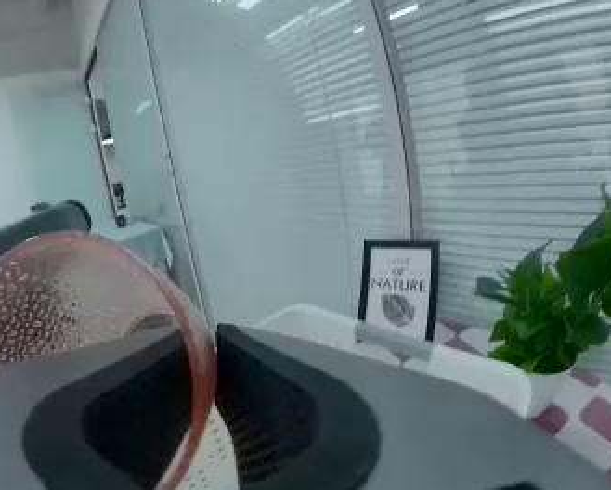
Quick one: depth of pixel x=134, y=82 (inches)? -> 51 inches
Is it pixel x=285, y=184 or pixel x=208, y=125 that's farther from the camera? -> Pixel x=208, y=125
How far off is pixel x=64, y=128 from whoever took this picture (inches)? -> 86 inches
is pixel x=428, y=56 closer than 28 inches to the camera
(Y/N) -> Y
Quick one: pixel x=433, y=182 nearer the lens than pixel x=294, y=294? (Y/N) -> Y
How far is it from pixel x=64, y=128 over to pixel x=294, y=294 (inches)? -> 126 inches
